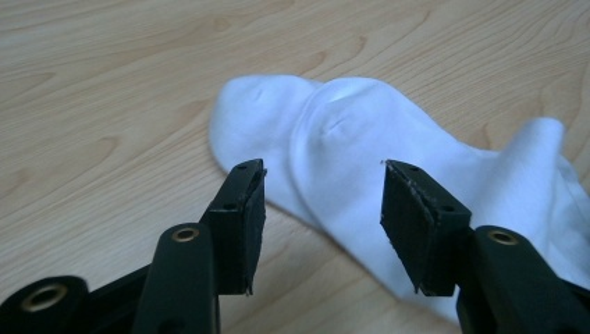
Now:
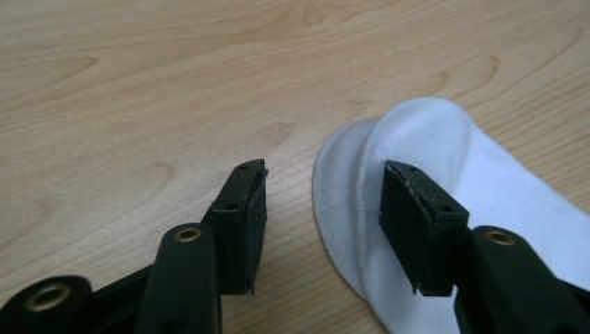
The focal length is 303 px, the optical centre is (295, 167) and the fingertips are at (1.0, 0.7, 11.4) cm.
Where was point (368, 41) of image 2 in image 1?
[264, 37]
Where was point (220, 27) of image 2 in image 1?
[150, 40]
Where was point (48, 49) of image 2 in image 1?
[15, 70]
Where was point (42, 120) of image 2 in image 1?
[15, 119]
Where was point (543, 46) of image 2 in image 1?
[400, 26]
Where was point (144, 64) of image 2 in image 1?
[91, 73]
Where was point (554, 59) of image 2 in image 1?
[408, 33]
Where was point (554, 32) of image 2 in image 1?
[409, 15]
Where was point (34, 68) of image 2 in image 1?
[5, 84]
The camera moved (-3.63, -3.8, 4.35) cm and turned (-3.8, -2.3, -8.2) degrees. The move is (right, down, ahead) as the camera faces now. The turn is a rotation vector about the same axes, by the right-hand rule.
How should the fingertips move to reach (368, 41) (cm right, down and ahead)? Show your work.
Same point in image 1: (264, 37)
Lens distortion: small
With the camera's turn undone = (264, 37) rotated by (3.8, 2.3, 8.2) degrees = (296, 10)
Shift in x = 296 − 368 = -72 px
Pixels from centre = 296 − 295 = 1 px
Depth = (focal length × move right − pixels from centre × move ahead) ÷ shift = (303 × (-3.63) − 1 × 4.35) ÷ (-72) = (-1099.89 − 4.35) ÷ (-72) = -1104.24 ÷ (-72) = 15.3 cm
Right of the camera = (x − centre x) × depth ÷ focal length = (368 − 295) × 15.3 ÷ 303 = 3.7 cm
Down from the camera = (y − centre y) × depth ÷ focal length = (41 − 167) × 15.3 ÷ 303 = -6.4 cm
From the fingertips = (right, down, depth) − fingertips = (3.7, -6.4, 15.3) − (1.0, 0.7, 11.4) = (2.7, -7.1, 3.9) cm
Would the fingertips close on that exact spot? no
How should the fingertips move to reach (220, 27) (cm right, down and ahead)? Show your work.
Same point in image 1: (150, 40)
Lens distortion: small
With the camera's turn undone = (150, 40) rotated by (3.8, 2.3, 8.2) degrees = (181, -1)
Shift in x = 181 − 220 = -39 px
Pixels from centre = 181 − 295 = -114 px
Depth = (focal length × move right − pixels from centre × move ahead) ÷ shift = (303 × (-3.63) − (-114) × 4.35) ÷ (-39) = (-1099.89 − (-495.9)) ÷ (-39) = -603.99 ÷ (-39) = 15.5 cm
Right of the camera = (x − centre x) × depth ÷ focal length = (220 − 295) × 15.5 ÷ 303 = -3.8 cm
Down from the camera = (y − centre y) × depth ÷ focal length = (27 − 167) × 15.5 ÷ 303 = -7.2 cm
From the fingertips = (right, down, depth) − fingertips = (-3.8, -7.2, 15.5) − (1.0, 0.7, 11.4) = (-4.8, -7.9, 4.1) cm
Would the fingertips close on that exact spot? no
